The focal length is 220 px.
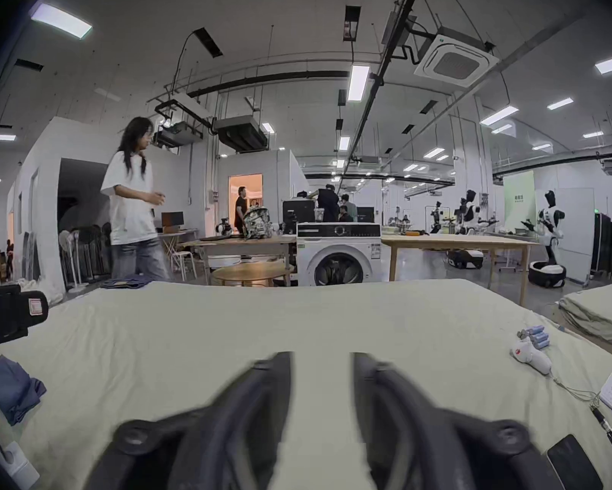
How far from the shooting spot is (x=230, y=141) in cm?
524.5

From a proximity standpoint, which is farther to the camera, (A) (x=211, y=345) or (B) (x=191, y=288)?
(B) (x=191, y=288)

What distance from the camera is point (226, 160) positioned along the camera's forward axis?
6.32 metres

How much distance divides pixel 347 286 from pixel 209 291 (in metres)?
0.64

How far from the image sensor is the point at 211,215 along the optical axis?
6.06 metres

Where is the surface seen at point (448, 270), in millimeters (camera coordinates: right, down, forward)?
(2745, 451, 3563)

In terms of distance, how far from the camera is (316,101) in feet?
21.65

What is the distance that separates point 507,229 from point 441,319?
4.92m

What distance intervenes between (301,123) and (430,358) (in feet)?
30.94

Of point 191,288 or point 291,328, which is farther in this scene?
point 191,288

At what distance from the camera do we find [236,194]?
6.76m

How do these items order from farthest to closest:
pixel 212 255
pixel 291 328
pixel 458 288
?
pixel 212 255 → pixel 458 288 → pixel 291 328

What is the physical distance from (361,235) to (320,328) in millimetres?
962

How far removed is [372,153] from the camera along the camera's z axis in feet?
27.88

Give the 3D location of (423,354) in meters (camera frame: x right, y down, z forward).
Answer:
(0.268, 0.250, 0.406)

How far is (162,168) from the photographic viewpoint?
190.87 inches

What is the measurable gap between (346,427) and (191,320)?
0.56m

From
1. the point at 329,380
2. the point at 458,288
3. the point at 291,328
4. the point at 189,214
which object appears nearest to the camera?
the point at 329,380

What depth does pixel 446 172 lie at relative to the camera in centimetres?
694.6

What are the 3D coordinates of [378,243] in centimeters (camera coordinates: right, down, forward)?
(49.2, -1.2, 142.1)

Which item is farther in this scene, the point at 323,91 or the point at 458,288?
the point at 323,91

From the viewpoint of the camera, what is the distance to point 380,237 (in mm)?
1419

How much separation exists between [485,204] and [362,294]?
6595 millimetres
